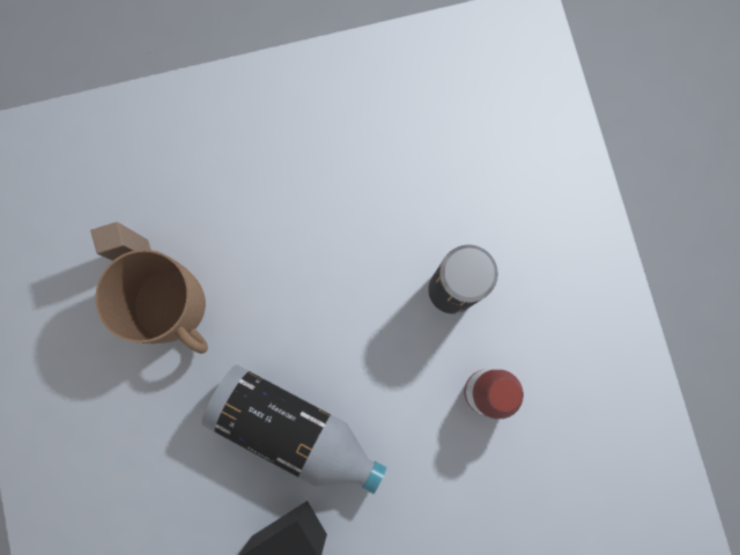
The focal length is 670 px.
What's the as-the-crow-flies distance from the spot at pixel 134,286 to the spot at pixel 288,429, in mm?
about 235 millimetres
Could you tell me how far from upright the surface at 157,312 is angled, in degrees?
about 90 deg
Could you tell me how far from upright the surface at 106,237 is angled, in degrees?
about 90 deg
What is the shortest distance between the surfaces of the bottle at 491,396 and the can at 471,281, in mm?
about 65 millimetres
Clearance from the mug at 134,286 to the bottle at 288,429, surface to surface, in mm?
about 32 millimetres
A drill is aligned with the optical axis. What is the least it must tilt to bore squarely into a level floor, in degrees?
about 8 deg
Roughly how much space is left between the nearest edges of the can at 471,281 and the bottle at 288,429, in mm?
about 155 millimetres
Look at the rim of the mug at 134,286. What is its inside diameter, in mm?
about 86 millimetres
